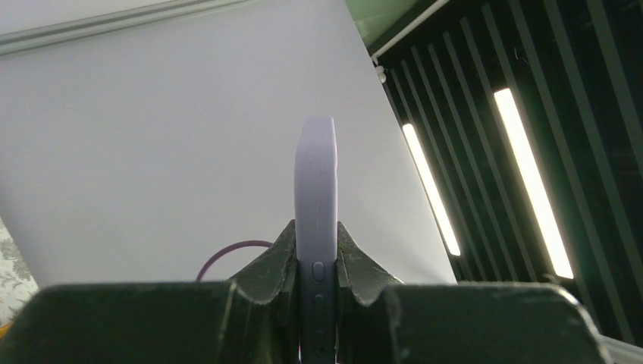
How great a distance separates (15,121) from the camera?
0.67 m

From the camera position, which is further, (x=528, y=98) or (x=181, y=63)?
(x=528, y=98)

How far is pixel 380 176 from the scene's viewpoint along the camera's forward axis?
939 millimetres

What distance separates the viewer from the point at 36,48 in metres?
0.68

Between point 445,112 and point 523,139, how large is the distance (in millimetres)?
617

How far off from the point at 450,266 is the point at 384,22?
5.269ft

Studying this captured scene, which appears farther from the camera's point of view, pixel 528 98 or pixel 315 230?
pixel 528 98

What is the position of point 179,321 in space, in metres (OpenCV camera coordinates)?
(-0.014, 0.013, 0.032)

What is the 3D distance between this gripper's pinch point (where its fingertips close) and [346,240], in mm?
38

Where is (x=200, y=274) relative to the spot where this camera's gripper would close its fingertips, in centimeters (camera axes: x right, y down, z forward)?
(-28.8, 19.3, 62.1)

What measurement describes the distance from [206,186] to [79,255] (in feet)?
0.98

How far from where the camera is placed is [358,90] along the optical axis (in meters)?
0.93

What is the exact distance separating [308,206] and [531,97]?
207.4 cm

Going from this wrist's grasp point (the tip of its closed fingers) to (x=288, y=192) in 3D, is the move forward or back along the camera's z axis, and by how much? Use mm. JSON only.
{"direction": "forward", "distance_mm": 703}

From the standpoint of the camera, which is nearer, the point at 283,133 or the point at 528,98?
the point at 283,133

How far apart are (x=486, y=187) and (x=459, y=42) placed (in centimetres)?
99.1

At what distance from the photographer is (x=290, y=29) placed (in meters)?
0.88

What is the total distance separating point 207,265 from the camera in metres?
0.78

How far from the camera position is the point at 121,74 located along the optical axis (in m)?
0.74

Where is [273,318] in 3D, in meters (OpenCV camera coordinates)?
(-0.008, 0.022, 0.055)

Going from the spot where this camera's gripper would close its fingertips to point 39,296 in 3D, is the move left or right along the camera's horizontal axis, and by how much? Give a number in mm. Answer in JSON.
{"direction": "left", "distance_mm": 28}

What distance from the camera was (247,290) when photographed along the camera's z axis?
0.07 m

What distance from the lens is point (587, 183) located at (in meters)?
1.68

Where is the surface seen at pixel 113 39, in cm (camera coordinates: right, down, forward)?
(-47.7, -33.3, 73.4)

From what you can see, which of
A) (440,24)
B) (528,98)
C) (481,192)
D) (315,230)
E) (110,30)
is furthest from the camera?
(481,192)

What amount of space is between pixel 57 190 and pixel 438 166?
8.042ft

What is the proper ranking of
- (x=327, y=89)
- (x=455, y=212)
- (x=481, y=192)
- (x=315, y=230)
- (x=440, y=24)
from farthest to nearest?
(x=455, y=212)
(x=481, y=192)
(x=440, y=24)
(x=327, y=89)
(x=315, y=230)
